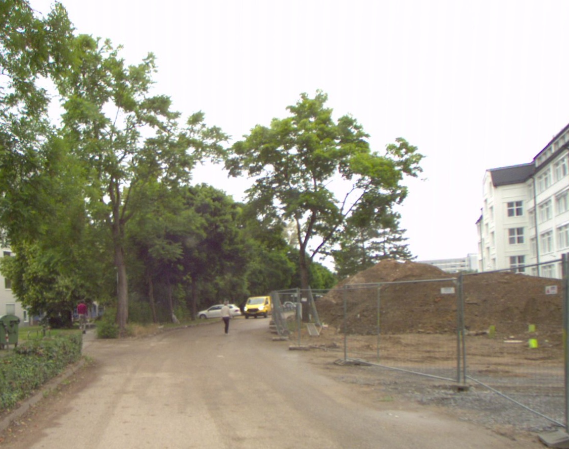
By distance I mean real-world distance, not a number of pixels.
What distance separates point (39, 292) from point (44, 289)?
0.54 m

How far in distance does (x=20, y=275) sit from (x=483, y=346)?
1297 inches

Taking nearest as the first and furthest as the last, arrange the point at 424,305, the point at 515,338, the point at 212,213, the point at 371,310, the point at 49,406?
the point at 49,406, the point at 515,338, the point at 424,305, the point at 371,310, the point at 212,213

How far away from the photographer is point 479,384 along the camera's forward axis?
10.1 m

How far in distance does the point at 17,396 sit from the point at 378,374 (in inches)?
320

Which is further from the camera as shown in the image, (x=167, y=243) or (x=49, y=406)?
(x=167, y=243)

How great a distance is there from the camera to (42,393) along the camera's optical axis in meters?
7.22

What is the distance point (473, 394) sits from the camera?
8671mm

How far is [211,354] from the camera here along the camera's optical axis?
14.9 meters

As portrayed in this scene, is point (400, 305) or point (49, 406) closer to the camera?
point (49, 406)

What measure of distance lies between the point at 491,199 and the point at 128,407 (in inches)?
3304

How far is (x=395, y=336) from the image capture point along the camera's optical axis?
63.7 feet

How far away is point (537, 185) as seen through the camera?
74.9 m

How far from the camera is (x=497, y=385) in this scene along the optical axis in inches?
394

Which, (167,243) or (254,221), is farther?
(254,221)

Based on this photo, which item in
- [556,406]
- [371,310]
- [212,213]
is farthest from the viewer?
[212,213]

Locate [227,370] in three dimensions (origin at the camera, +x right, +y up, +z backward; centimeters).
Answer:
(-147, -374, -1163)

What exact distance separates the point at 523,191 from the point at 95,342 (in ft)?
240

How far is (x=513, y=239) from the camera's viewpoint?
8935 cm

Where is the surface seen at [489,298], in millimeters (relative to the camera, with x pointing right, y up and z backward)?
(7431, -3027, -20107)

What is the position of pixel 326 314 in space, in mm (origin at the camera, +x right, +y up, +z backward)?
(2199, -5231, -27707)

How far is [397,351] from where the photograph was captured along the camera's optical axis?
14.9 m

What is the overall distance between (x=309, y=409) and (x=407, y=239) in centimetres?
7899
